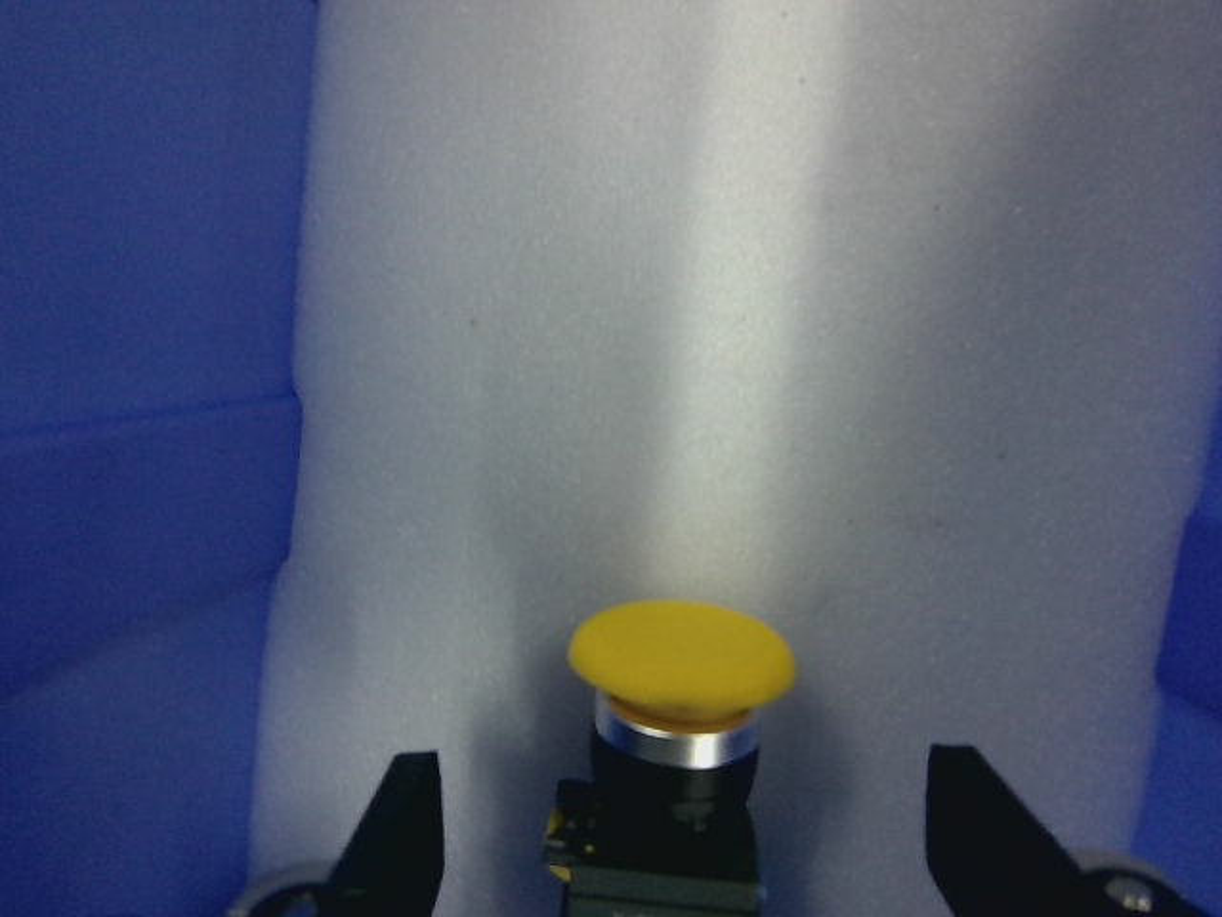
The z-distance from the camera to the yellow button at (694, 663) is 15.7 cm.
